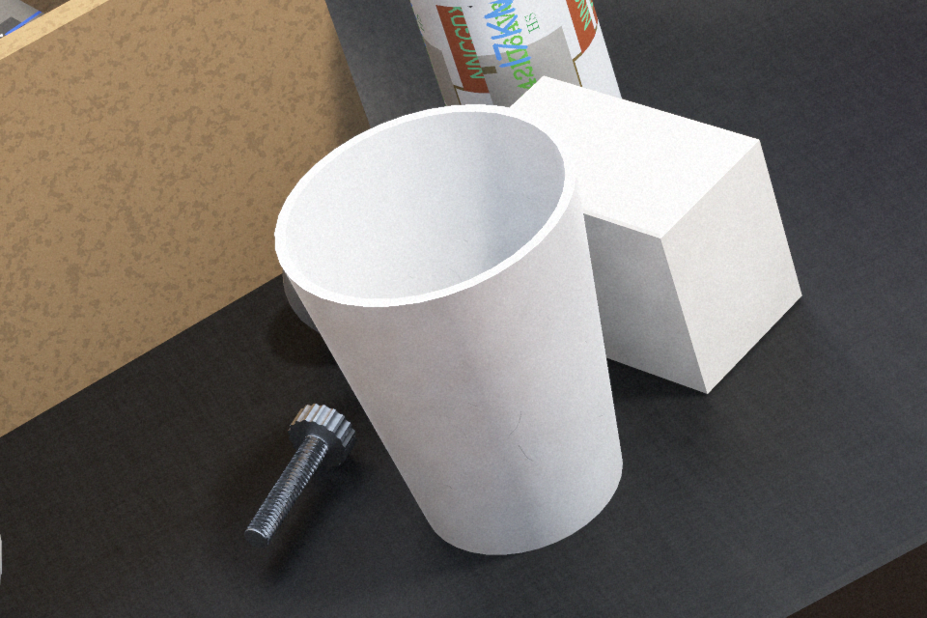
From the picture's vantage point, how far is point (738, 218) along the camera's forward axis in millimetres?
1018

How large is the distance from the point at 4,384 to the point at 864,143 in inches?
10.88

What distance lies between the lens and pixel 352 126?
111.8 centimetres

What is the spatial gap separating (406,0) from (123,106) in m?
0.185

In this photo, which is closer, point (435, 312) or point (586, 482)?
point (435, 312)

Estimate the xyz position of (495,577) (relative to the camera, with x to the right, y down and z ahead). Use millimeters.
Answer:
(9, 75, 996)

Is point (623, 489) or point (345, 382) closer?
point (623, 489)

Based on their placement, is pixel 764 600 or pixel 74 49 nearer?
pixel 764 600

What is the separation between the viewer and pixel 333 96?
3.637 feet

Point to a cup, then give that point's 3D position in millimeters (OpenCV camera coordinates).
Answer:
(480, 350), at (4, 11, 942)

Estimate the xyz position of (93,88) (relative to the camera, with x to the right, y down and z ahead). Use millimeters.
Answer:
(-111, -66, 1063)

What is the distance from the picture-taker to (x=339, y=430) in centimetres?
104.1

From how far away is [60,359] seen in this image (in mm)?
1103

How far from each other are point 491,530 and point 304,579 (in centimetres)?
6.0

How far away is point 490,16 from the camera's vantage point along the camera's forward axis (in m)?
1.060

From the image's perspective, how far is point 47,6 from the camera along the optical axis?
128.5 cm

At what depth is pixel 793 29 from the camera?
1.156 m

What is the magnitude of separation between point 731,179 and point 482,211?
72mm
